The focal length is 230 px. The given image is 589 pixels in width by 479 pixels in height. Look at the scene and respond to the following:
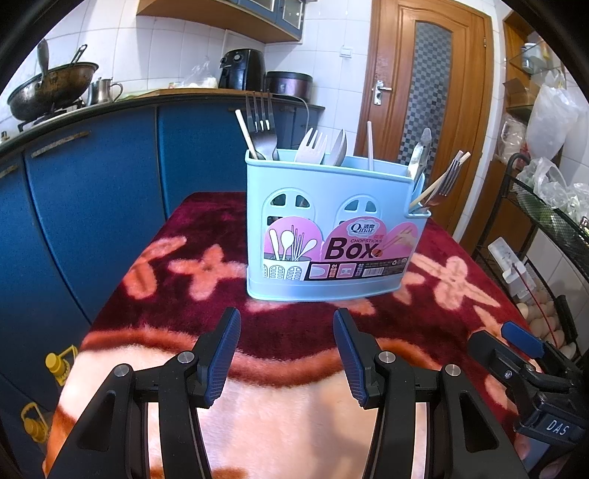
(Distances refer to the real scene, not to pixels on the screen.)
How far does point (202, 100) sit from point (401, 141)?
1.23 m

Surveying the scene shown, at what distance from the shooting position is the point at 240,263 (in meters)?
0.28

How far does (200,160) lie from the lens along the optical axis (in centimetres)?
69.3

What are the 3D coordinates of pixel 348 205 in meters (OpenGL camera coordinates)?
(0.044, 0.028, -0.185)

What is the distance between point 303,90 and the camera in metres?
1.23

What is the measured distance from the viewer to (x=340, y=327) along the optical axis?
98 mm

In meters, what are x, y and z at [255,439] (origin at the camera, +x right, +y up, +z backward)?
(-0.025, -0.129, -0.105)

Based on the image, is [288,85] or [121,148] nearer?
[121,148]

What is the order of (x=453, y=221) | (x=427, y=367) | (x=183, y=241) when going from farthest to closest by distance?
(x=453, y=221)
(x=183, y=241)
(x=427, y=367)

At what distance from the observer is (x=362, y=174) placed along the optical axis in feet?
0.56

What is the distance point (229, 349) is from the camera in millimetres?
91

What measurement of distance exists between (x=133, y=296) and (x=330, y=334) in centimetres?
20.7

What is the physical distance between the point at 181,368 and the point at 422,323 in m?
0.24

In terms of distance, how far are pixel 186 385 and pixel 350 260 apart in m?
0.18

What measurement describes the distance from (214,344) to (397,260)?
212 millimetres

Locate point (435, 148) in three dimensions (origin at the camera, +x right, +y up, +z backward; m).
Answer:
(0.921, 0.604, -1.212)

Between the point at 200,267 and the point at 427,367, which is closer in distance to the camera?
the point at 427,367

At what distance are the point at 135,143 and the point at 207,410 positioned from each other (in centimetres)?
60.5

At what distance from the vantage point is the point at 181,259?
0.878 ft

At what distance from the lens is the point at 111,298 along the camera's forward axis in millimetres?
187

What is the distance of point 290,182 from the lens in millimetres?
172

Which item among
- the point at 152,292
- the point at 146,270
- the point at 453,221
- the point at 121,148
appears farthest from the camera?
the point at 453,221

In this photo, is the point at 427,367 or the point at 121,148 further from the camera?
the point at 121,148
